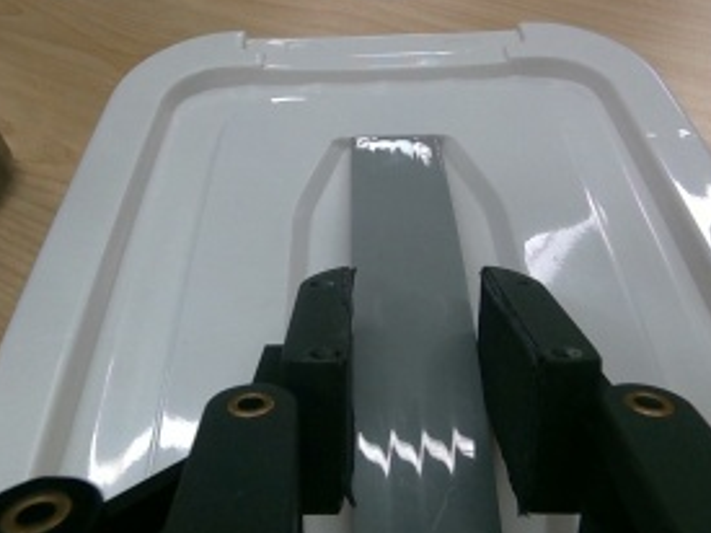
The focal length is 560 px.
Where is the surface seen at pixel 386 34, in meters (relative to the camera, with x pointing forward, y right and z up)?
(0.220, 0.012, 0.090)

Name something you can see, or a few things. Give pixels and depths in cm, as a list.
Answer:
- grey handle strip [402,216]: 15.6 cm
- white lid [200,231]: 17.7 cm

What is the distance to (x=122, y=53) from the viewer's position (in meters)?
0.250

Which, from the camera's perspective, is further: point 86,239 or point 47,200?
point 47,200

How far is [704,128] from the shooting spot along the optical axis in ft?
0.627

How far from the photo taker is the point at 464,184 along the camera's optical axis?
181mm

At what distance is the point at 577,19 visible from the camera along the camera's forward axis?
23.4 centimetres

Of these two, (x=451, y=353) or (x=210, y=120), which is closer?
(x=451, y=353)

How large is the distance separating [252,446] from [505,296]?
4.9 cm

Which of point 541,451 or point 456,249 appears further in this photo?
point 456,249

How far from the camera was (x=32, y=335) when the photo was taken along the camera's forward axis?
144 mm

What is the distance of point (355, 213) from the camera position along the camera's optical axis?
0.517 ft

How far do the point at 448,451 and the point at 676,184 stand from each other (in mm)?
123

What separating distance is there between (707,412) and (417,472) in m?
0.072

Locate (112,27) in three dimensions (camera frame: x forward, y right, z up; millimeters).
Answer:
(264, -112, 110)

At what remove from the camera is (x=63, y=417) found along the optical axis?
127mm

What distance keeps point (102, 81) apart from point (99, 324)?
13.1 centimetres

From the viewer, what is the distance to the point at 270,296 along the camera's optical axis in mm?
161
